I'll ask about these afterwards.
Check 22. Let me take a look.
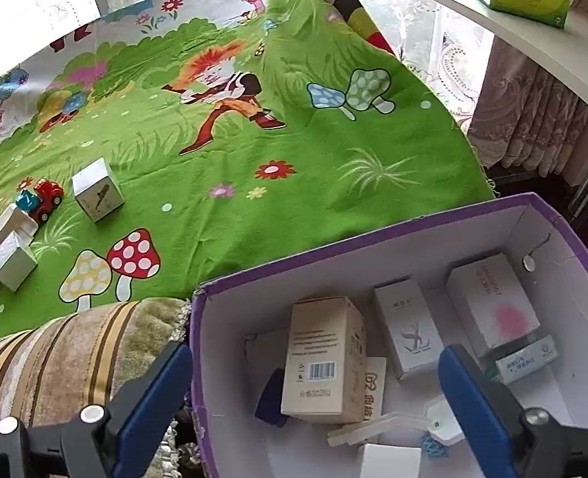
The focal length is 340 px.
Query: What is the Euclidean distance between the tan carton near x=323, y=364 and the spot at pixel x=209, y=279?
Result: 10.7 cm
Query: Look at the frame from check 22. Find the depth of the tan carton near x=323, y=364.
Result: 24.5 cm
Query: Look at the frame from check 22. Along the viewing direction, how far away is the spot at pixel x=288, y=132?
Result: 34.8 cm
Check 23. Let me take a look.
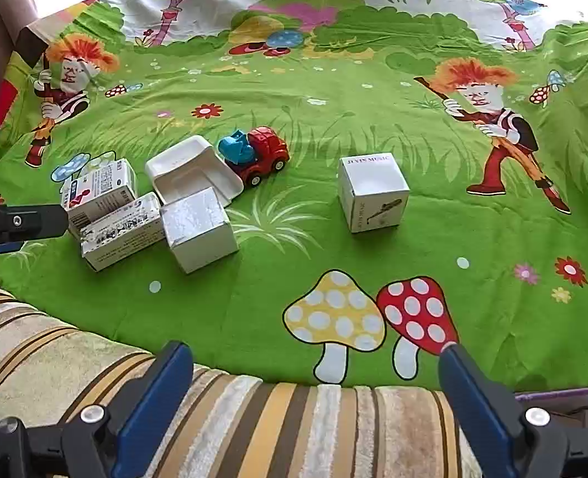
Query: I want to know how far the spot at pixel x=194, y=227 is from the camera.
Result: 22.3 cm
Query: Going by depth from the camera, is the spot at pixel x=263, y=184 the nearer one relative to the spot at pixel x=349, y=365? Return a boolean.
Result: false
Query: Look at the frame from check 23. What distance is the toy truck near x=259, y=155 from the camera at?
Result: 28.2 cm
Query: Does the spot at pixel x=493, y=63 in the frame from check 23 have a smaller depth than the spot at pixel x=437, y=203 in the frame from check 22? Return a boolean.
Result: false
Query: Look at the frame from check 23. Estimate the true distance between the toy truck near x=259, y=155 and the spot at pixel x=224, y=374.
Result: 18.1 cm
